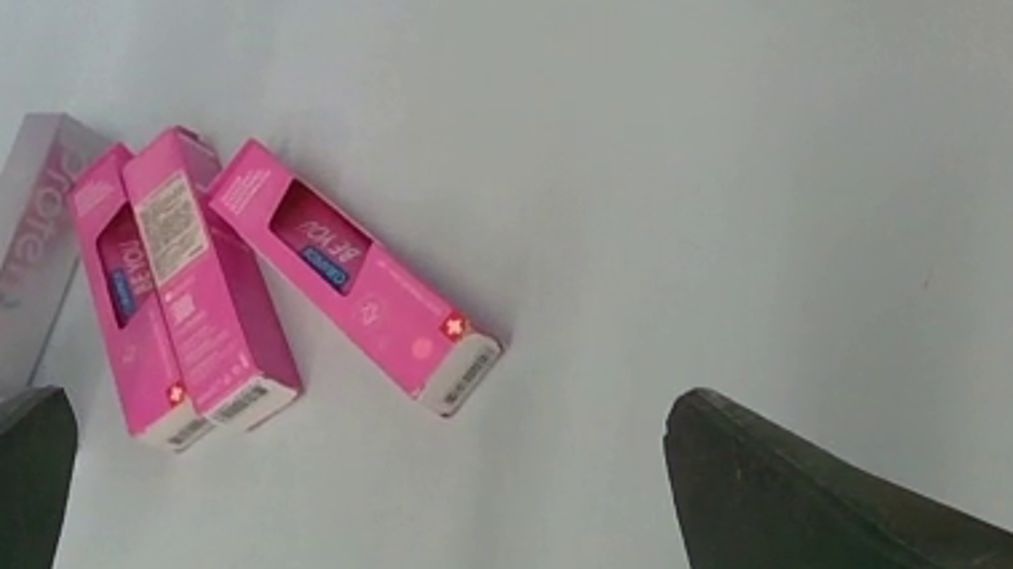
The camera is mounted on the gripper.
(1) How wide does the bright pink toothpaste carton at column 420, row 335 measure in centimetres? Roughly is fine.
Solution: 4 centimetres.
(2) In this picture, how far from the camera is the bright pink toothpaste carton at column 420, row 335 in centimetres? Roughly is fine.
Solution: 40 centimetres.
